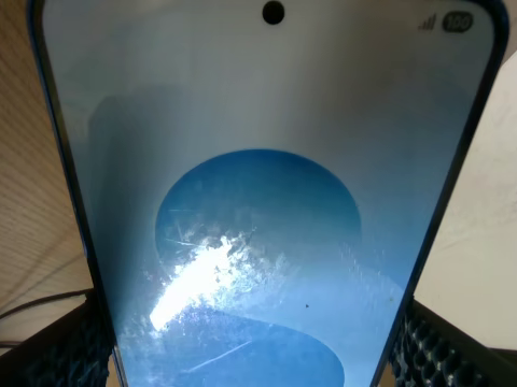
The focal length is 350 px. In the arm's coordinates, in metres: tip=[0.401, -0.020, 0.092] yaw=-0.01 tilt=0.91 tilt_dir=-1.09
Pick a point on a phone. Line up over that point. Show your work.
Phone: pixel (265, 119)
Where the gripper would land: (251, 317)
Gap right in the picture ≈ 0.021 m
Gap up in the picture ≈ 0.043 m
Picture right, in the arm's axes = (cos(yaw), sin(yaw)) = (cos(-0.01), sin(-0.01)) = (1.000, -0.010)
Picture up, in the arm's axes = (-sin(yaw), cos(yaw)) = (0.010, 1.000)
Move = gap right × picture right + gap up × picture up = 0.021 × (1.000, -0.010) + 0.043 × (0.010, 1.000) = (0.021, 0.043) m
Target = tip + move = (0.401, -0.020) + (0.021, 0.043) = (0.422, 0.023) m
Length of the move = √(0.021² + 0.043²) = 0.048 m
Lined up already (within 0.02 m)? 0.048 ≥ 0.02, so no
